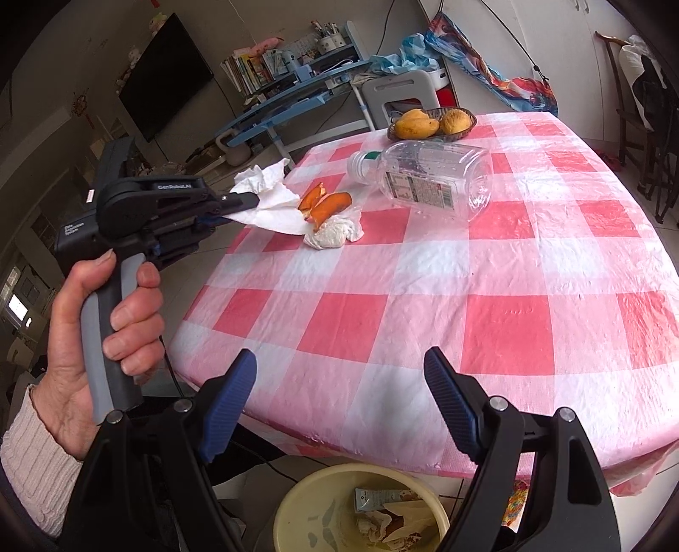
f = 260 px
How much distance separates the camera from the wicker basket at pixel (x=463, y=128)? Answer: 28.6cm
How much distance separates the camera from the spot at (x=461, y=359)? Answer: 12.9cm
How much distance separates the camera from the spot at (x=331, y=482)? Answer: 28.1cm
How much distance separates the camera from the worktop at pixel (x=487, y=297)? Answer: 14.5cm
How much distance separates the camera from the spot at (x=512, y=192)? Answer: 19.5cm
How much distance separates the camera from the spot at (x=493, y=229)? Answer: 17.9cm
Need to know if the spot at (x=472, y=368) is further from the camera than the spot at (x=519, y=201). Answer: No
